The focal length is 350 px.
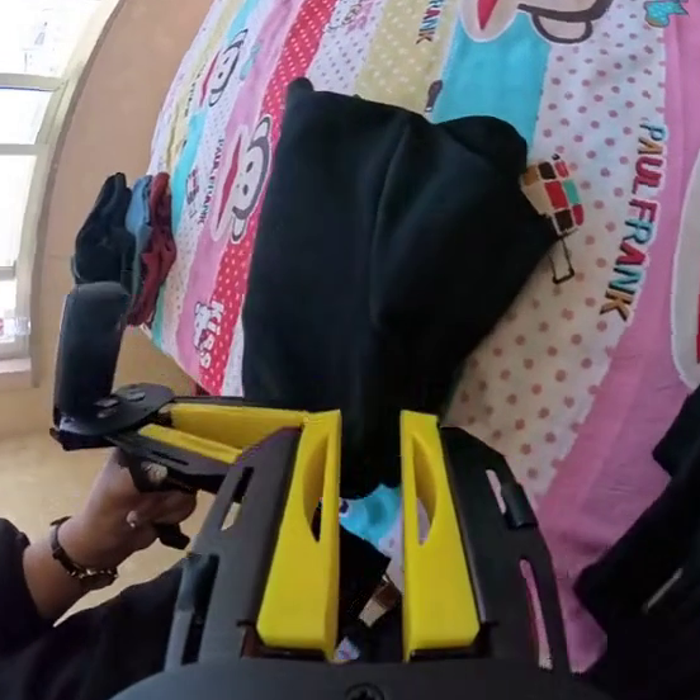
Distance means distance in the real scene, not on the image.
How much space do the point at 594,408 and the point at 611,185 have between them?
0.184 meters

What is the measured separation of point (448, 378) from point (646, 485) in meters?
0.184

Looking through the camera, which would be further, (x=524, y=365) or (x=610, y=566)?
(x=524, y=365)

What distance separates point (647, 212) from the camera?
21.2 cm

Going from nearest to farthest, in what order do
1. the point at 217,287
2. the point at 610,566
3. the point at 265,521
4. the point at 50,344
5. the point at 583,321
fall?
1. the point at 265,521
2. the point at 610,566
3. the point at 583,321
4. the point at 217,287
5. the point at 50,344

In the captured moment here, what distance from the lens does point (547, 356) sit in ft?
0.851

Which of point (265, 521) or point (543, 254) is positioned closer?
point (265, 521)

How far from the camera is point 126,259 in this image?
2.286 ft

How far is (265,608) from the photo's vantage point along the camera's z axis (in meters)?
0.055

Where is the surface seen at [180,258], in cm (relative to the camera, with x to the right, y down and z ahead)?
(-35.3, -20.5, 70.4)

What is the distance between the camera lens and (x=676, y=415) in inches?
7.35

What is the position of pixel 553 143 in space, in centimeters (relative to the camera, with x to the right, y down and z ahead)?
(17.5, -19.3, 26.4)

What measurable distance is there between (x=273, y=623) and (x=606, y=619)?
0.799ft

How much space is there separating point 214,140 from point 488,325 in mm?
684

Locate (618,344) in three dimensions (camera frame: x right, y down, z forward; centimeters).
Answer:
(20.1, -1.4, 22.4)

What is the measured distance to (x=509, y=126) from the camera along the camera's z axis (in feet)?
0.876

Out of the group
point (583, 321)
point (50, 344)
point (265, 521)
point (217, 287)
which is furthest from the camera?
point (50, 344)

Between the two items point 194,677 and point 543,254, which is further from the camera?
point 543,254

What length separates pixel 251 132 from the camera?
1.831ft

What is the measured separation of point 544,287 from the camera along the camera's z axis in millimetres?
267

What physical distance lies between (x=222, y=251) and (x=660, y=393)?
618 millimetres

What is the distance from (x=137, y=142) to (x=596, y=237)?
163.0 centimetres

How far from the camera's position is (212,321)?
59.0 cm
